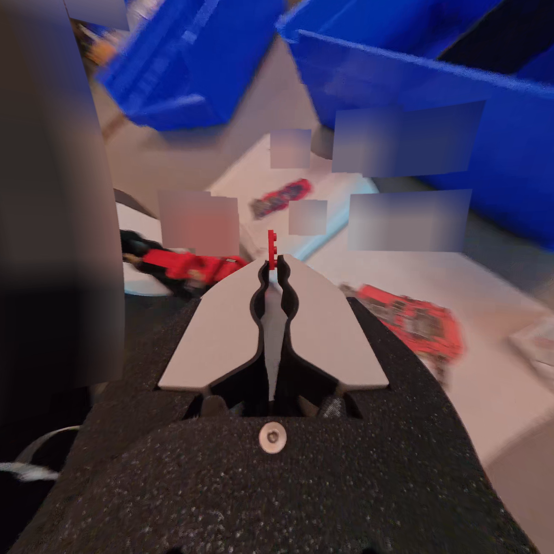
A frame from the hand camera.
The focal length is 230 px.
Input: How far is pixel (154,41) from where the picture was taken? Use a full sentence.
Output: From the viewpoint of this photo, pixel (154,41) is 41.5 cm away.
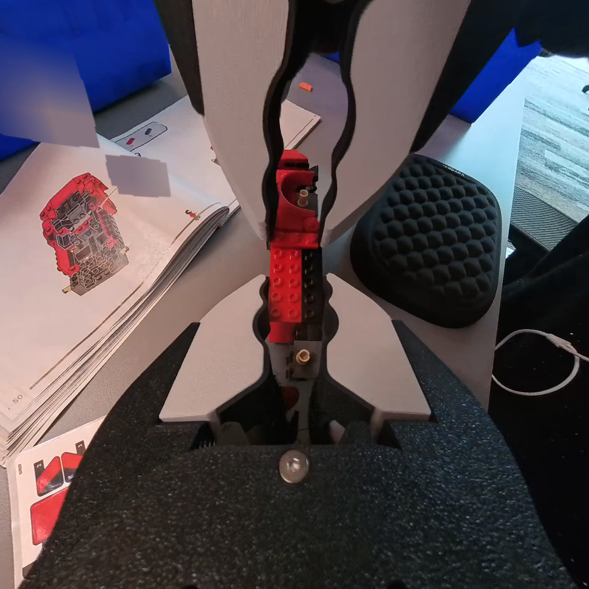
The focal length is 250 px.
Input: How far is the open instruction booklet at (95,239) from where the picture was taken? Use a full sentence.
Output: From the viewpoint of this photo, the open instruction booklet at (95,239) is 16.7 cm away.
